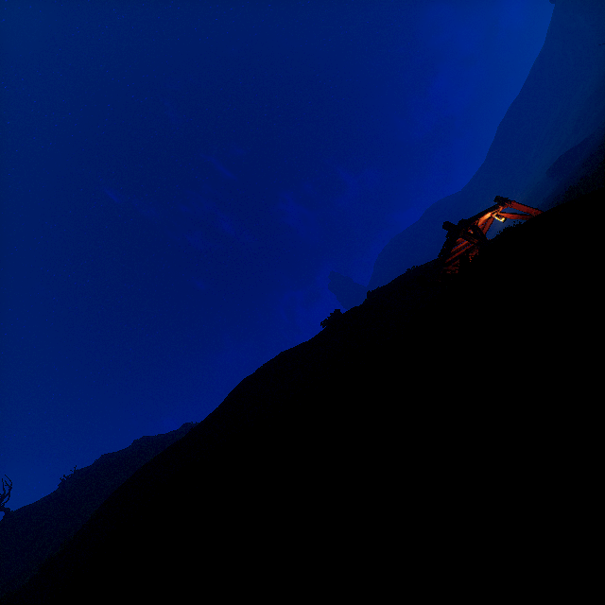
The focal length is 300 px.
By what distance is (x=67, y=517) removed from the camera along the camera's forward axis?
23078mm

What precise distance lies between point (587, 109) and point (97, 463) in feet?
297

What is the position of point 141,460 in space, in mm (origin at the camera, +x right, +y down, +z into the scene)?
(-15235, 14967, 28594)

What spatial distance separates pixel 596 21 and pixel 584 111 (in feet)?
65.9

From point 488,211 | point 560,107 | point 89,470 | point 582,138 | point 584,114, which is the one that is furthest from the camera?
point 560,107

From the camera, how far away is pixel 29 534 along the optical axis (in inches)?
885

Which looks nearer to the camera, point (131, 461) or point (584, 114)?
point (131, 461)

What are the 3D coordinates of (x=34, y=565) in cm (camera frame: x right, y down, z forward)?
(-1627, 1598, 1836)

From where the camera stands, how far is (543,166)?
218 feet

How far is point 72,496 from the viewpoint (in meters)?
25.3

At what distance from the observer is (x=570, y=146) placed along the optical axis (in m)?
55.0

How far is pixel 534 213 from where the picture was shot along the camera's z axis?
1254cm

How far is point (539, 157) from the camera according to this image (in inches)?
3036

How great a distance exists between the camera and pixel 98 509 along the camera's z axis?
33.6ft

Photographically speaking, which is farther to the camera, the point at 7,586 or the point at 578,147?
the point at 578,147

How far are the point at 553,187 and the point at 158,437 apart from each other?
67.0 meters

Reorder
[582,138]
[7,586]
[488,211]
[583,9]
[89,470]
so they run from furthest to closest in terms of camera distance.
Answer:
[583,9], [582,138], [89,470], [7,586], [488,211]

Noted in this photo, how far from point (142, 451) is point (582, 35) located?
353 ft

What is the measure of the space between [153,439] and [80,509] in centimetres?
937

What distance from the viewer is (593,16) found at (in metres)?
58.3

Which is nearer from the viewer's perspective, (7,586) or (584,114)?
(7,586)

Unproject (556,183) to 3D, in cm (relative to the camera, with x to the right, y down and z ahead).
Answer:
(4056, -1896, 4834)

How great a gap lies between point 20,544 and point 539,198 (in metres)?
78.3
